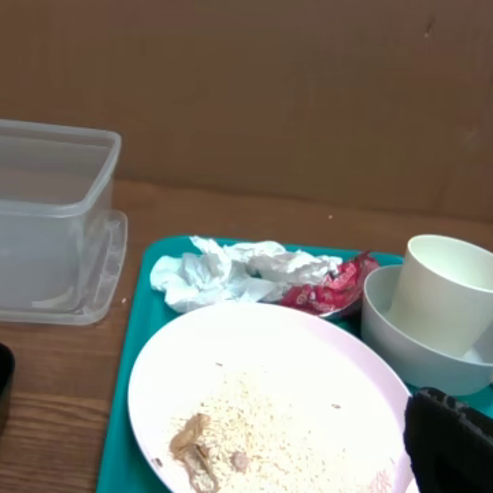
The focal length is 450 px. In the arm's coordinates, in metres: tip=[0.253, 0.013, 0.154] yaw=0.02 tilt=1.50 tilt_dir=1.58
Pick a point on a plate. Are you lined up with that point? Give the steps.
Plate: pixel (270, 397)
Where the gripper would land, going straight down: below the picture
Gap right in the picture ≈ 0.071 m
Gap up in the picture ≈ 0.145 m
Picture right, in the arm's axes = (cos(yaw), sin(yaw)) = (cos(0.02), sin(0.02)) = (1.000, 0.020)
Picture up, in the arm's axes = (-sin(yaw), cos(yaw)) = (-0.020, 1.000)
Move = gap right × picture right + gap up × picture up = 0.071 × (1.000, 0.020) + 0.145 × (-0.020, 1.000) = (0.068, 0.146) m
Target = tip + move = (0.253, 0.013) + (0.068, 0.146) = (0.321, 0.159) m
Distance to move = √(0.068² + 0.146²) = 0.161 m
Lined up (within 0.02 m)? 0.161 ≥ 0.02, so no
